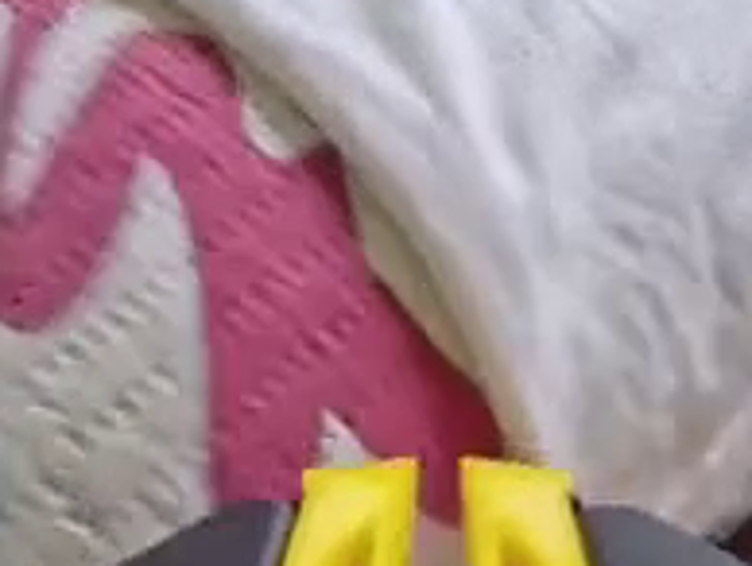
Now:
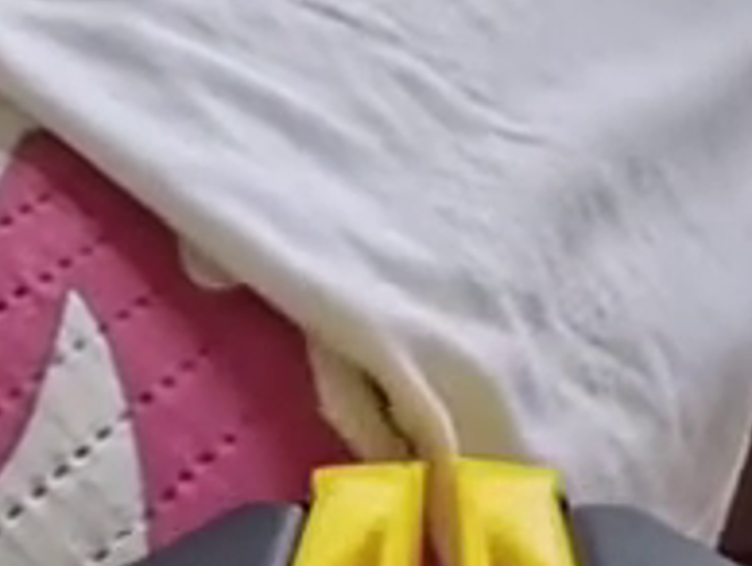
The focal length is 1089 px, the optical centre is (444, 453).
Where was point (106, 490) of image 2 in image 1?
[176, 324]
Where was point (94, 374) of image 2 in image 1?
[166, 228]
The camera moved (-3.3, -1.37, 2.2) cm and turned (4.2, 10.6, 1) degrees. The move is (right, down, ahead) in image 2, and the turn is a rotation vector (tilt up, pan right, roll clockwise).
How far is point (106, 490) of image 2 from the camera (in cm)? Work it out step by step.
Same point in image 1: (176, 324)
Lens distortion: too large to triangulate
Depth: about 15.2 cm
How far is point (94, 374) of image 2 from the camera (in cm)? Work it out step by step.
Same point in image 1: (166, 228)
Lens distortion: too large to triangulate
Depth: about 16.1 cm
